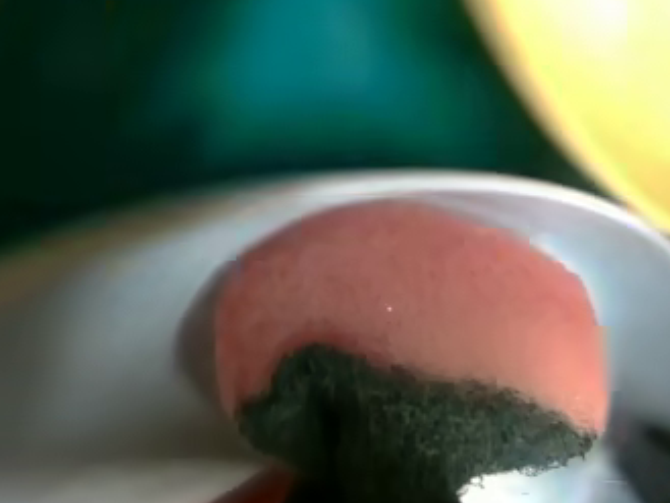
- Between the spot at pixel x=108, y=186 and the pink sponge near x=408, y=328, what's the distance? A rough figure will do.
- 0.04 m
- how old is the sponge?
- Can't tell from a photo.
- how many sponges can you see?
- Just one.
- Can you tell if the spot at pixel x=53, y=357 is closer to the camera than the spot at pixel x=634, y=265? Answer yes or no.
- yes
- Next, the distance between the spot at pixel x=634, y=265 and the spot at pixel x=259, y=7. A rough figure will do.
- 0.08 m
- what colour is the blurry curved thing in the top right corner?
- It's yellow.
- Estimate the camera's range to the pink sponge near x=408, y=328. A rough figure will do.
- 0.09 m
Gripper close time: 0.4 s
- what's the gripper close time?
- 0.4 s
